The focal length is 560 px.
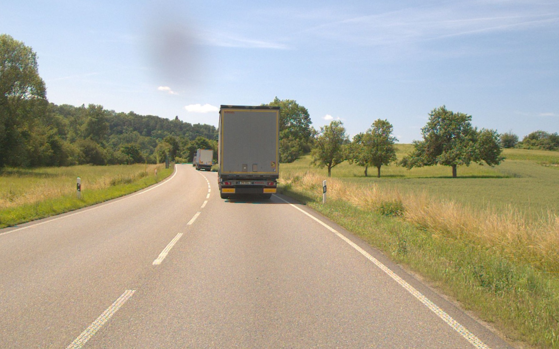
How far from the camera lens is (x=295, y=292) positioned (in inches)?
270

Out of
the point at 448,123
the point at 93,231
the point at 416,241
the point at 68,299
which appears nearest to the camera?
the point at 68,299

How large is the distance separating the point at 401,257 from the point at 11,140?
62713mm

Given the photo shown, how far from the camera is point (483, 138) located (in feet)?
187

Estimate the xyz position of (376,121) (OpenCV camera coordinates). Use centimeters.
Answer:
(1060, -556, 6127)

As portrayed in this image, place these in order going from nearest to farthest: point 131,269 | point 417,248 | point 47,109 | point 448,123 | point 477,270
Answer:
1. point 477,270
2. point 131,269
3. point 417,248
4. point 448,123
5. point 47,109

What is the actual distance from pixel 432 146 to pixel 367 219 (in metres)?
46.4

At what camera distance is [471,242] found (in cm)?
1140

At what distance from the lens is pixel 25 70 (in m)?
61.4

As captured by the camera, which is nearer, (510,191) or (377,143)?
(510,191)

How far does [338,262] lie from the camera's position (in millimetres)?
9222

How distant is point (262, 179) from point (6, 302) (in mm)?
19987

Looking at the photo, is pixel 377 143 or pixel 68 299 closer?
pixel 68 299

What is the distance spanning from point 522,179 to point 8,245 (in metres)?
45.4

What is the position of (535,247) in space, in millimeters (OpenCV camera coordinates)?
(4060, 1103, 8969)

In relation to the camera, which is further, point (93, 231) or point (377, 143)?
point (377, 143)

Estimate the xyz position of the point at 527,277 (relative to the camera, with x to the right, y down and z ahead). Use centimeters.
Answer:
(329, 130, 751)

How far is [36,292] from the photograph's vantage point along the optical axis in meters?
6.82

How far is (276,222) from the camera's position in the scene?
15537 millimetres

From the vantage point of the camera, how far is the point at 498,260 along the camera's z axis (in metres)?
8.11

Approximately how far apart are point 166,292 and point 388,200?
12023 mm

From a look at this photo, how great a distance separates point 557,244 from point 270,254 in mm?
4534

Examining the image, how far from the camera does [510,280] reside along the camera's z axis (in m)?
7.40
